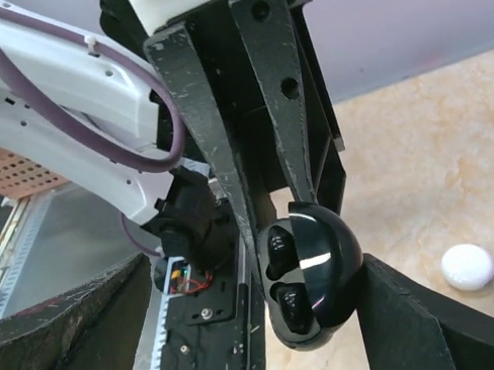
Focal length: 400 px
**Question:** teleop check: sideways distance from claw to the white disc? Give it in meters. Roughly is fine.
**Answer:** right: 0.21 metres

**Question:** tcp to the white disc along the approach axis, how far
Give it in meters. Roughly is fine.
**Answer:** around 0.13 metres

